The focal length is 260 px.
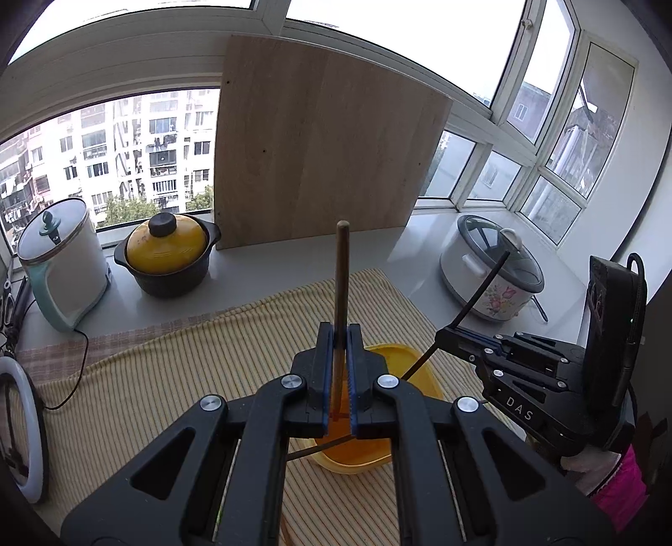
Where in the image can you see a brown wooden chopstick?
[341,273]

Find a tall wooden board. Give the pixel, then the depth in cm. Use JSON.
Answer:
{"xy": [324, 147], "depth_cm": 46.9}

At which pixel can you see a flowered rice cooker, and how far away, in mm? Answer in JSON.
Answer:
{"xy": [462, 271], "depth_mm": 517}

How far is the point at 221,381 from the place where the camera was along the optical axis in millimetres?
307

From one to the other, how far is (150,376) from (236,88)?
44.9cm

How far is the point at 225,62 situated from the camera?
0.278m

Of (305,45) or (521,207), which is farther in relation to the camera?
(521,207)

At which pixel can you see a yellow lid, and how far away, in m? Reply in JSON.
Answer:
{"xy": [168, 256], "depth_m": 0.336}

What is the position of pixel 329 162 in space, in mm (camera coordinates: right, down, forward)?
(-15, -210, 499)

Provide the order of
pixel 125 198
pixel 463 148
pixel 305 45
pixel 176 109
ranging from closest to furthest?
pixel 305 45 → pixel 176 109 → pixel 125 198 → pixel 463 148

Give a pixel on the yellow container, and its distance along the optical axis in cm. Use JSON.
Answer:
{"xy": [399, 358], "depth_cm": 27.3}

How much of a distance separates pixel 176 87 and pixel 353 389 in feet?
1.656

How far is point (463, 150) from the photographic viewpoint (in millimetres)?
863

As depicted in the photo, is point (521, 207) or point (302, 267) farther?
point (521, 207)

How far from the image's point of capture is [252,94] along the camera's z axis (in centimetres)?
33.4

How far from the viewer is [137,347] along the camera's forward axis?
28.7 cm

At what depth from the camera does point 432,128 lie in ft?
1.865

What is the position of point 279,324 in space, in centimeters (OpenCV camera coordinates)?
(-9.4, 9.6, 40.5)

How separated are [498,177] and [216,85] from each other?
1415 mm

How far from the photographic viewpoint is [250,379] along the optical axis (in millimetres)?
324

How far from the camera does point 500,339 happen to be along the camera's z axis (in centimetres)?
16.9

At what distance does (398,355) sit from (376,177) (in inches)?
17.55

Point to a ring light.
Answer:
(21, 420)
